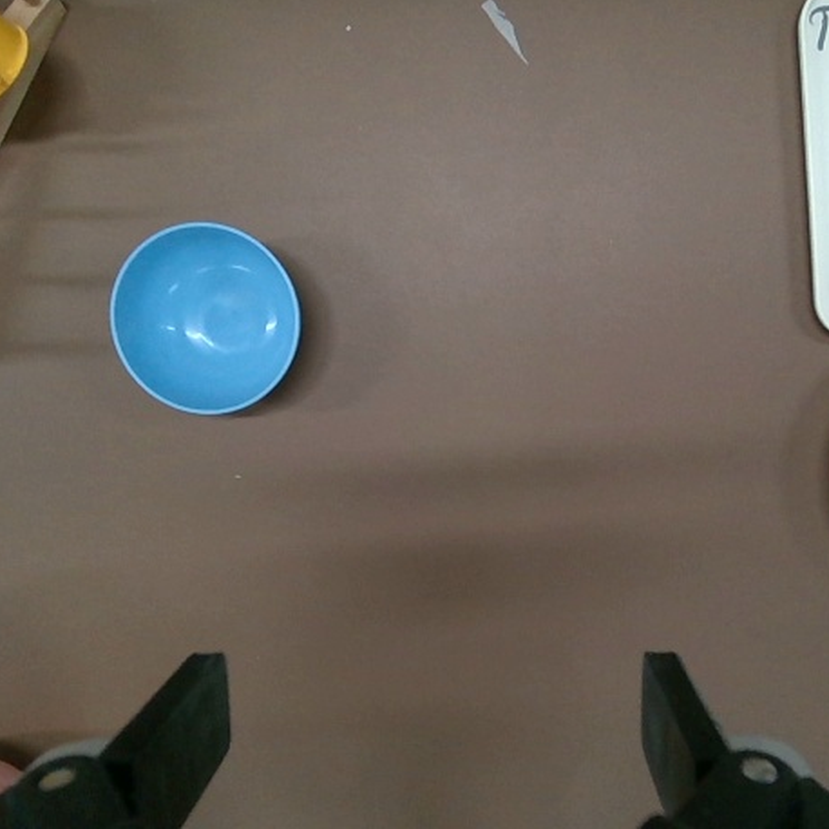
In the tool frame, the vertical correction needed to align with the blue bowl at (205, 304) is 4 in up.
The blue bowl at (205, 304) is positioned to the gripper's left.
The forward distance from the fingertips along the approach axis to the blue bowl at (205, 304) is 15 in.
